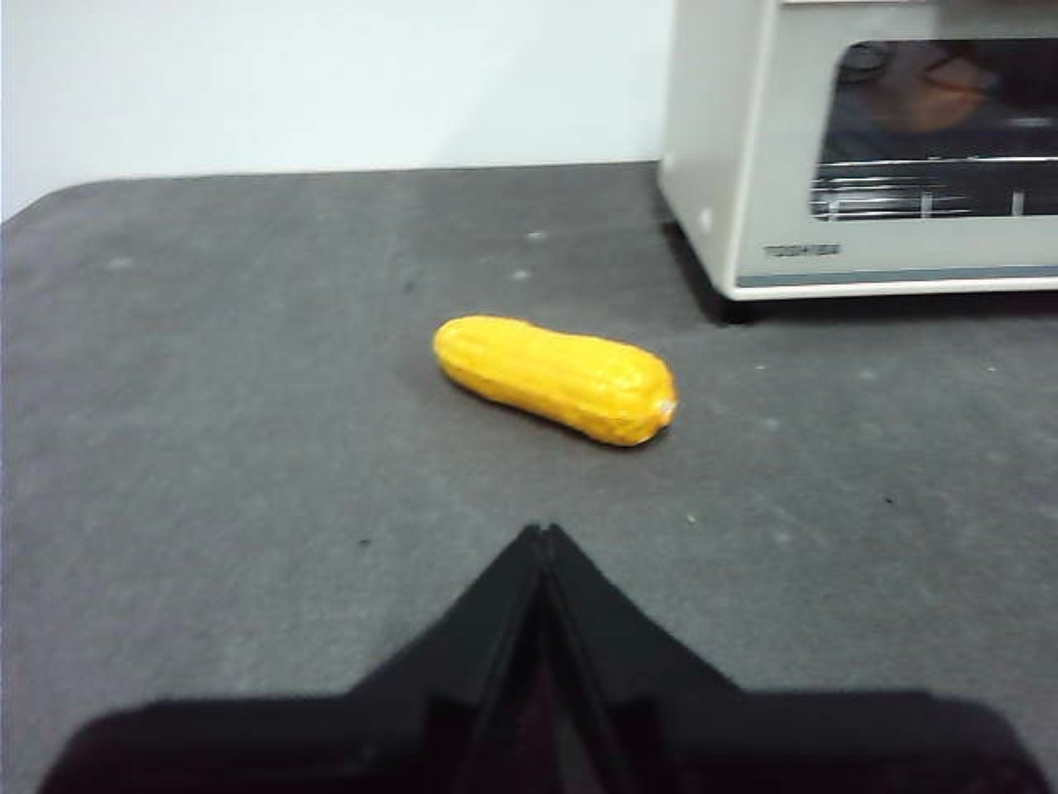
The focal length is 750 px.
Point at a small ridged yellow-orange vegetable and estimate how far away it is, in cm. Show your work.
Position in the image: (604, 387)
Opposite edges: (541, 414), (567, 335)
Apparent size = √((567 − 541)² + (414 − 335)²) = 83 px
Actual size ≈ 3.9 cm
Depth = focal length × actual size ÷ apparent size = 750 × 3.9 ÷ 83 = 35.2 cm
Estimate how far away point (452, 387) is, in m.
0.398
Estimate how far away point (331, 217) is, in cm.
62.3
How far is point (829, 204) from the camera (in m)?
0.398
